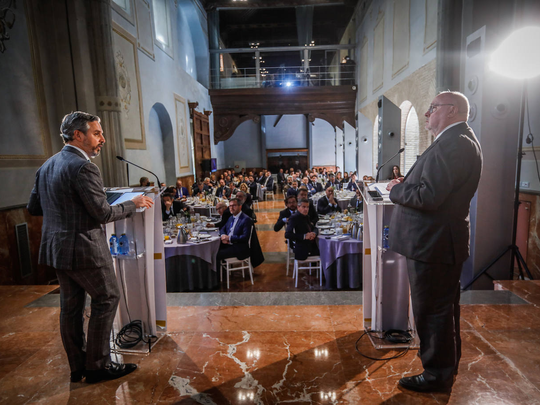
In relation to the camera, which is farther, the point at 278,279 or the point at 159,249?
the point at 278,279

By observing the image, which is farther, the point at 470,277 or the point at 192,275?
the point at 192,275

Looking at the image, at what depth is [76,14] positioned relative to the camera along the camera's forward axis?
5.43 m

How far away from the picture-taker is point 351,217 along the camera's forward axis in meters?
5.42

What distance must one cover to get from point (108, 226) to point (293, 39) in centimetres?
1975

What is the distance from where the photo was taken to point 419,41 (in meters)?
7.50

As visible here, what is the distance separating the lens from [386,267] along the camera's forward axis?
249 cm

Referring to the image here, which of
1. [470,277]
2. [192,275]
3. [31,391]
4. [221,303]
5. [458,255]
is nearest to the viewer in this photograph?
[458,255]

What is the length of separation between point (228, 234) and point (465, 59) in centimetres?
387

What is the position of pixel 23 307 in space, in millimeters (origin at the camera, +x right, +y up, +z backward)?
(-2386, -1023, -3291)

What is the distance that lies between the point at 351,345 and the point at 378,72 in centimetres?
1058

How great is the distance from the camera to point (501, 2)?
3589 millimetres

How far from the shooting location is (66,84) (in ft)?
18.1

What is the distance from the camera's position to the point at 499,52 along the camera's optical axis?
353 cm

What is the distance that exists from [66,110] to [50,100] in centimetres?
25

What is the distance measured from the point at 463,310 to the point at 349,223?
93.1 inches

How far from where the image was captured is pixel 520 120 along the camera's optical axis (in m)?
3.62

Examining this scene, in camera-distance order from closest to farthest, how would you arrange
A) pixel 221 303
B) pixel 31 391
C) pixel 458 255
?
1. pixel 458 255
2. pixel 31 391
3. pixel 221 303

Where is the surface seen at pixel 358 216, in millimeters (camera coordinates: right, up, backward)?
(1340, -219, -5051)

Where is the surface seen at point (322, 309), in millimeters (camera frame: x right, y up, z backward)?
(493, -1003, -3113)

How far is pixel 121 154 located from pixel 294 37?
16.3m

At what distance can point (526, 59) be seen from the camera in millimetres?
3404

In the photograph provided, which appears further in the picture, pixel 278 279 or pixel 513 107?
pixel 278 279
